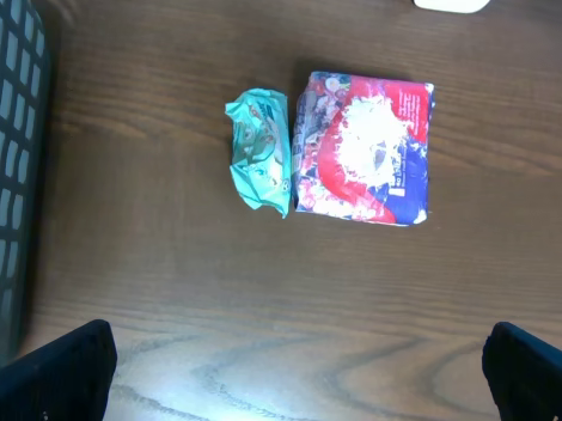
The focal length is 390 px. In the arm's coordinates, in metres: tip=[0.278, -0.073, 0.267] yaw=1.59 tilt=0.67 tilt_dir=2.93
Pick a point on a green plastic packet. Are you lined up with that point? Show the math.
Green plastic packet: at (261, 168)
Spot straight below the gripper: (243, 297)
Offset right in the picture ≈ 0.010 m
Offset up in the picture ≈ 0.114 m
Picture right, in the arm's axes = (cos(yaw), sin(yaw)) = (cos(1.59), sin(1.59)) = (-0.019, 1.000)
Picture up, in the arm's axes = (-sin(yaw), cos(yaw)) = (-1.000, -0.019)
Move = offset right × picture right + offset up × picture up = 0.010 × (-0.019, 1.000) + 0.114 × (-1.000, -0.019) = (-0.114, 0.008) m
Goal = tip + move = (0.278, -0.073) + (-0.114, 0.008) = (0.164, -0.065) m
Distance to move = √((-0.114)² + 0.008²) = 0.114 m
Lined up (within 0.02 m)? 0.114 ≥ 0.02, so no
